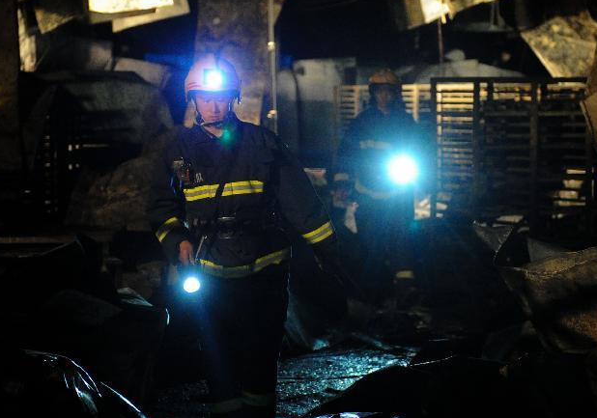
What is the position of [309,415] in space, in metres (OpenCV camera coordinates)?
(0.05, 1.01, 3.55)

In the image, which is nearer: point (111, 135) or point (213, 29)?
point (111, 135)

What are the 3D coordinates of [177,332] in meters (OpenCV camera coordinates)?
(-1.02, 1.04, 6.16)

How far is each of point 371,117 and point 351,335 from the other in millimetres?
2836

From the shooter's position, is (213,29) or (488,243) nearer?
(488,243)

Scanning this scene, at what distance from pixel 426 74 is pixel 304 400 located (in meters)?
16.4

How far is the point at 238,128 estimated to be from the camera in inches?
167

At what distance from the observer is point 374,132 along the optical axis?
8.52m

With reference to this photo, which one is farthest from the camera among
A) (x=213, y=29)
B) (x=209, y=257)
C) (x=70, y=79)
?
(x=213, y=29)

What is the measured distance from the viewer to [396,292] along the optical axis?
8635mm

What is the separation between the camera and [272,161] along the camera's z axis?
4.24m

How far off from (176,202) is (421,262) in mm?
5253

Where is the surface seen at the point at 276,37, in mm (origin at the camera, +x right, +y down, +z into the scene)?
(-632, -5011, 20999)

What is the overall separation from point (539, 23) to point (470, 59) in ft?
26.2

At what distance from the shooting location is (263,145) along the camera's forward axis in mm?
4248

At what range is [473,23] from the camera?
18664 mm

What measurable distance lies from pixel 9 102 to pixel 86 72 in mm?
1993

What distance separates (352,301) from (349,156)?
188cm

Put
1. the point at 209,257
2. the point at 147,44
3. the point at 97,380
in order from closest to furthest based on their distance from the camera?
the point at 97,380, the point at 209,257, the point at 147,44

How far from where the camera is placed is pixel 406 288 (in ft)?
28.8

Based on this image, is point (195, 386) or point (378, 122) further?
point (378, 122)

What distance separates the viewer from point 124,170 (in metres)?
7.48

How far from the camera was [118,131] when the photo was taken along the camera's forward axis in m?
8.34
